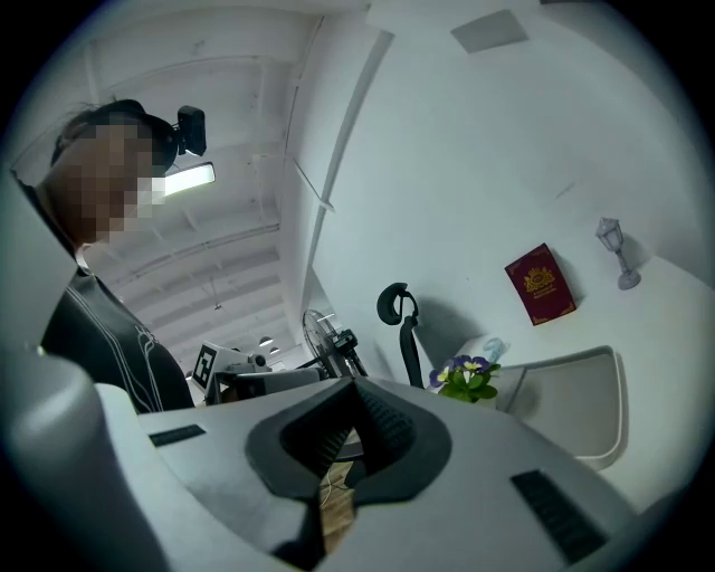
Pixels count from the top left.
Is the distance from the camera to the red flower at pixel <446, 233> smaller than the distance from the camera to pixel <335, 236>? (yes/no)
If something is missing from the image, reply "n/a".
n/a
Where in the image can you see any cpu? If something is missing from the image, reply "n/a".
n/a
Tell me how far it is between pixel <496, 283> and pixel <370, 316>.
97.1 centimetres
